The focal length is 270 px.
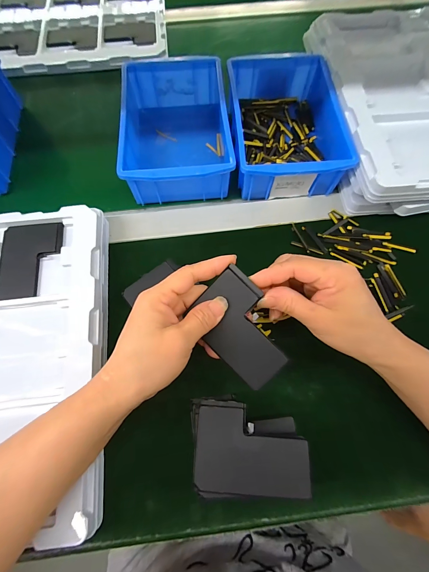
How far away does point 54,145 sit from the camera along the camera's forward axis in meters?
0.435

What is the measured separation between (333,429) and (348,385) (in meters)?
0.045

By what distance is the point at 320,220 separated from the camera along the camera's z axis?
0.352m

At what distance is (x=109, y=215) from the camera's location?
35.4 cm

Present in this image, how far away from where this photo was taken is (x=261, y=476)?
0.213 m

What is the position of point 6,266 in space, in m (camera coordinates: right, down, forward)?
(-0.231, -0.022, 0.304)

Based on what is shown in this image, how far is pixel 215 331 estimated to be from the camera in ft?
0.775

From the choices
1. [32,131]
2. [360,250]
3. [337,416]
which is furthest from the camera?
[32,131]

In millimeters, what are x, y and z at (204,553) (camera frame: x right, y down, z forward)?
(-10, 281, 288)

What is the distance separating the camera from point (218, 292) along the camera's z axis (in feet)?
0.761

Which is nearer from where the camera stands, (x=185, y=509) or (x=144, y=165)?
(x=185, y=509)

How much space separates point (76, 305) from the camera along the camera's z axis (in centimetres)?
28.4

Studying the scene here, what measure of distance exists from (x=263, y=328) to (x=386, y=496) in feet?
0.598

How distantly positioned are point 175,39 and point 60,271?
0.478 meters

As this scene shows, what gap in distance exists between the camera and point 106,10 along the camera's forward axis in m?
0.495

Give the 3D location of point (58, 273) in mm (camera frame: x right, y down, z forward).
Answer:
(-172, -13, 301)

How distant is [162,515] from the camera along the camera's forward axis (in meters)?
0.241

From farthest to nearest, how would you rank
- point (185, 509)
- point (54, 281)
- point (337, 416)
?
point (54, 281)
point (337, 416)
point (185, 509)

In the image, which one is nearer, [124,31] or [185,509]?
[185,509]

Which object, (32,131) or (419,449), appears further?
(32,131)

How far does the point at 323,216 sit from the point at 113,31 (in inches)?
19.70

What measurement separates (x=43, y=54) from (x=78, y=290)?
44.6 cm

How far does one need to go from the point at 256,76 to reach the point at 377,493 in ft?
1.690
